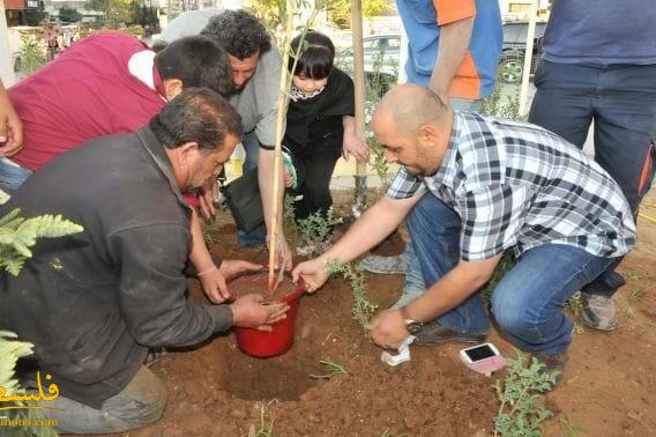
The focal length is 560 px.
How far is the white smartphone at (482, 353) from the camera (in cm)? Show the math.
Edges: (461, 358), (497, 349)
Real size parallel to the image plane ≈ 16.7 cm
Size in the image = √((497 − 461)² + (358 − 349)²) = 37 px
Depth = focal length × real size / size in the image = 560 × 16.7 / 37 = 252.8 cm
